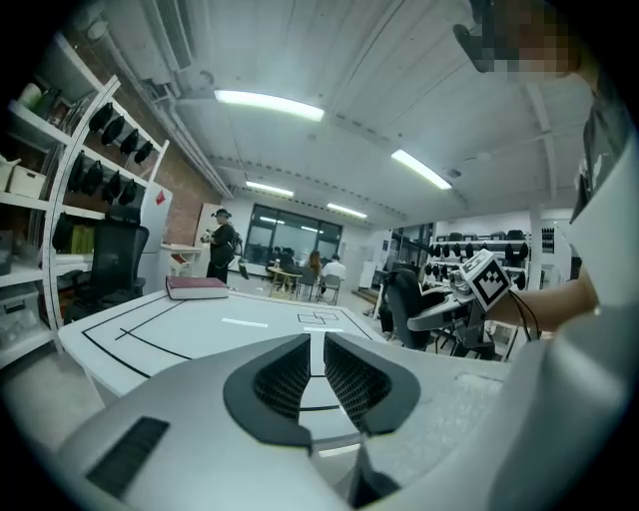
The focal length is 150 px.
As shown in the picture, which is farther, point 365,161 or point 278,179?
point 278,179

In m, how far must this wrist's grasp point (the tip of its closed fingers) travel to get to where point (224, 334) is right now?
0.35

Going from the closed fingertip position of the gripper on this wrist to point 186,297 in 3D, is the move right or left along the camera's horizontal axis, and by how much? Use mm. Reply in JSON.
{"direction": "left", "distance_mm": 467}

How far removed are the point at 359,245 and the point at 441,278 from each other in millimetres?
2964

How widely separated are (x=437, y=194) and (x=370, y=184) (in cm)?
149.6

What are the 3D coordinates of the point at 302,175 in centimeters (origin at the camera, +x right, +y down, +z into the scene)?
(-42.7, -193.5, 335.1)

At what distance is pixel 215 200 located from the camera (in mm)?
4178

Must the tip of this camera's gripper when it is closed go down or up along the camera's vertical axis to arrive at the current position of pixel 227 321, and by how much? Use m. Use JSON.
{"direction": "down", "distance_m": 0.138}

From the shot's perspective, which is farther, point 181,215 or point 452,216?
point 452,216

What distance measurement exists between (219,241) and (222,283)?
190.2 cm

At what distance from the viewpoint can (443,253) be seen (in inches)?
100.12

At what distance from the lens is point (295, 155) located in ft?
8.54

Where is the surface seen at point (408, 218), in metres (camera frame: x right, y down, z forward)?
(2.811, -1.188, 4.287)

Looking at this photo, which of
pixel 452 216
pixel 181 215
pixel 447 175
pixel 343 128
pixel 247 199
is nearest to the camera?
pixel 343 128

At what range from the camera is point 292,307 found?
611 mm

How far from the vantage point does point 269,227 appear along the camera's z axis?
191.04 inches

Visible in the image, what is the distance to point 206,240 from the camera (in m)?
2.01

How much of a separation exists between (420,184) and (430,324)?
11.017 feet

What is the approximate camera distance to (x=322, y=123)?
1.59 metres

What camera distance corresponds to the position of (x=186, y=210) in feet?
8.82

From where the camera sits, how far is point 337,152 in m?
2.32

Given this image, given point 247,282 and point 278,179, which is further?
point 247,282

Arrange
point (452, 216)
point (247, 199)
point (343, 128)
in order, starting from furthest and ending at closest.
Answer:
1. point (247, 199)
2. point (452, 216)
3. point (343, 128)

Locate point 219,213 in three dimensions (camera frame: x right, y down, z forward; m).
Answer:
(-1.630, -0.691, 2.132)

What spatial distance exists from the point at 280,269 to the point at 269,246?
9.187 ft

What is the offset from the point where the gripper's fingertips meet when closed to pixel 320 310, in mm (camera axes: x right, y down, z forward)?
(-3, 194, 538)

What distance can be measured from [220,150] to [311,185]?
226.7 cm
